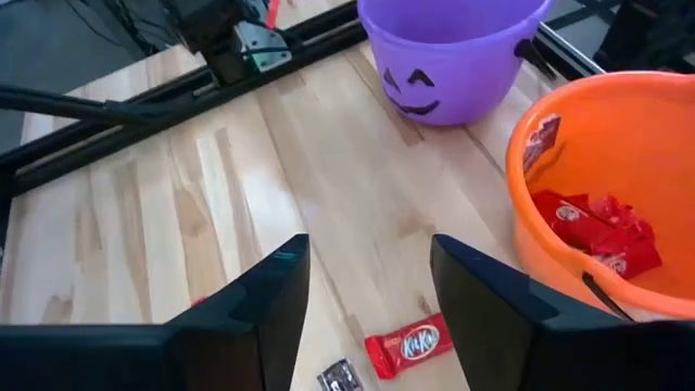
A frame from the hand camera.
**Question:** What depth would a depth sensor at the camera report for the purple bucket at column 438, row 80, in m?
**Answer:** 0.331 meters.

**Question:** For alignment with the purple bucket at column 438, row 80, how should the TCP move sideways and vertically in the tool frame, in m?
**Answer:** Right by 0.075 meters and up by 0.038 meters.

**Question:** Which way is the orange bucket at column 621, row 152 from the gripper, left or right?
**Answer:** Right.

**Question:** How far must I push the gripper forward so the fingertips line up with the orange bucket at column 621, row 152, in m?
**Answer:** 0.179 meters.

